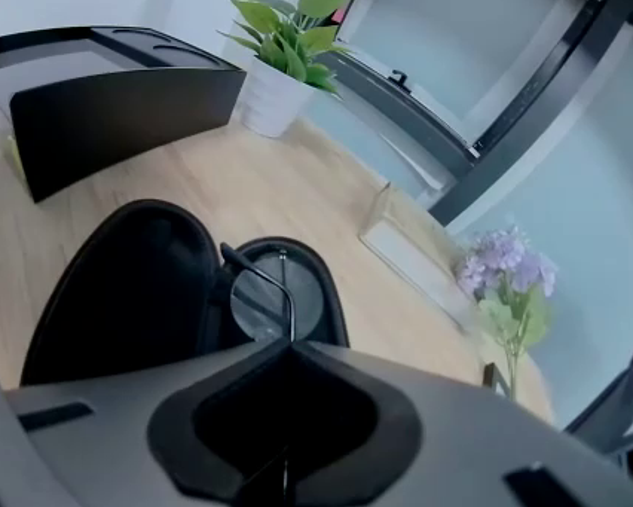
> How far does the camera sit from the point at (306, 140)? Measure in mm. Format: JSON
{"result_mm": 392}
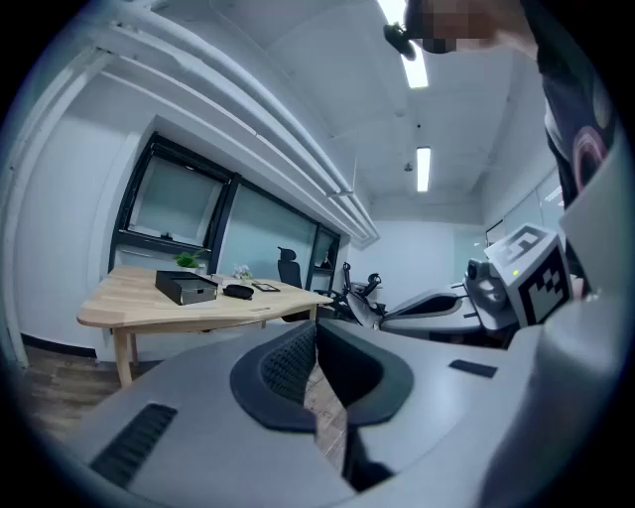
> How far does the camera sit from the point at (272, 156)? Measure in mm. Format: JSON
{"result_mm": 1375}
